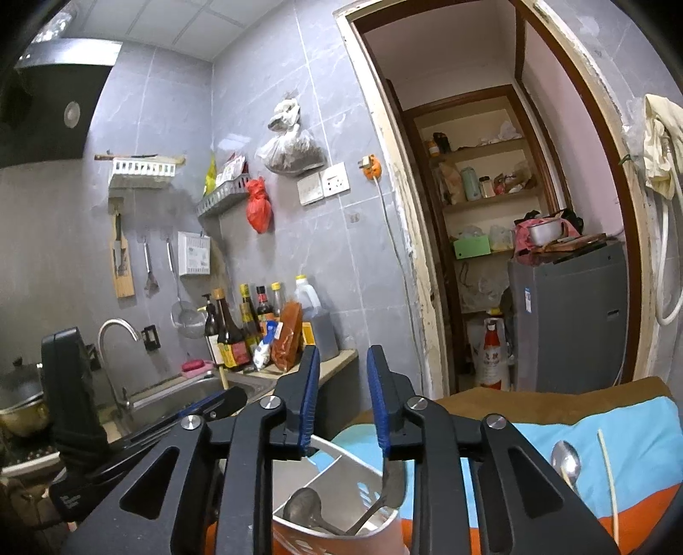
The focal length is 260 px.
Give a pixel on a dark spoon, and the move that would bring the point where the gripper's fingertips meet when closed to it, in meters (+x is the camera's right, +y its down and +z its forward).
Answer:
[303,504], offset (-0.023, 0.099, -0.010)

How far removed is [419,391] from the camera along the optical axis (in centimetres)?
70.3

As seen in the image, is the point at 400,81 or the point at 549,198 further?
the point at 400,81

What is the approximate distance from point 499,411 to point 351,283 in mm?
544

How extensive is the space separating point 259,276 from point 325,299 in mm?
296

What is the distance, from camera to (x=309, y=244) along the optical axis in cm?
81.4

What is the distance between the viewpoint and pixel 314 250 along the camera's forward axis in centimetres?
80.8

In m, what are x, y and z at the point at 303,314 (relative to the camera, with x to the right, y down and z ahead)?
(-0.100, 0.083, 0.747)

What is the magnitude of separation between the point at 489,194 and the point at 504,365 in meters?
1.184

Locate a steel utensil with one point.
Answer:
(384, 487)

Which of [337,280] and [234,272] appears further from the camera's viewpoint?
[234,272]

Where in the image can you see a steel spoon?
(566, 459)

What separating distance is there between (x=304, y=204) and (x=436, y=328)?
0.540 m

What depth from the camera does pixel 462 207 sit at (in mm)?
1717

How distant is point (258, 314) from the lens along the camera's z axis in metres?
0.893

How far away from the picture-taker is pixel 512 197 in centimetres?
153.6

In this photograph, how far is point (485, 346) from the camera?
141.5 cm

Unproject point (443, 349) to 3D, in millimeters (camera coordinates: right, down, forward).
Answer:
(300, 183, 694)

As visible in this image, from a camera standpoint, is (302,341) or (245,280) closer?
(302,341)

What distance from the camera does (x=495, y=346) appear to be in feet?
4.461

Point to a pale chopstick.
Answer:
(609, 474)
